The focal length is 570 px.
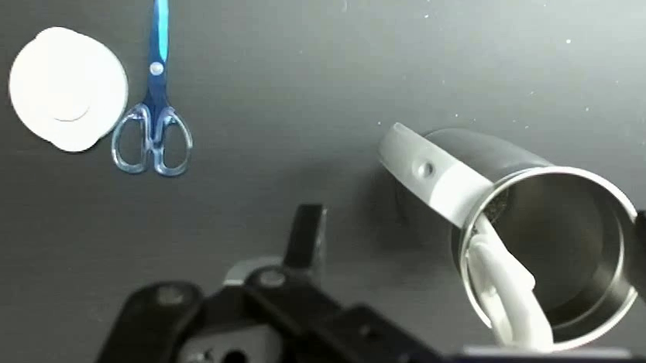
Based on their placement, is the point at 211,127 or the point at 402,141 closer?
the point at 402,141

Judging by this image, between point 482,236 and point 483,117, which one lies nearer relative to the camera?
point 482,236

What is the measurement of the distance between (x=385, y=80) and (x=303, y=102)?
0.07 m

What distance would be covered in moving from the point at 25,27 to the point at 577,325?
45.3 cm

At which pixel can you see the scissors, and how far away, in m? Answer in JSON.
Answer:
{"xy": [158, 84], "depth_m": 0.471}

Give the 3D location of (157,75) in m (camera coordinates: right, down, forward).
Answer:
(-0.132, -0.086, 0.469)

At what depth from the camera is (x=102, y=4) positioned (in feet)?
1.53

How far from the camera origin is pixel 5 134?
48.3cm

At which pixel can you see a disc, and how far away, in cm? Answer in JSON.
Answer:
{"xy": [60, 87], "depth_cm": 46.8}

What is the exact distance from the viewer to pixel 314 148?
1.569 ft

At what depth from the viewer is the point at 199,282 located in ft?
1.63

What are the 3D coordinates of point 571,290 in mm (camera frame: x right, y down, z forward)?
(131, 58, 291)

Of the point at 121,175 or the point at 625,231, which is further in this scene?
the point at 121,175

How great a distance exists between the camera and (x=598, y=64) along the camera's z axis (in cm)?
46.0

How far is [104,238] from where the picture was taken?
0.49m

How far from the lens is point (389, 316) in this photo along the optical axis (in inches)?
19.62

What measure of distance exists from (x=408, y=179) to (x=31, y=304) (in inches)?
14.98

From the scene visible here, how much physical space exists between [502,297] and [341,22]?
306 mm

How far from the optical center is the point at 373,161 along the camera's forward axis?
478 millimetres
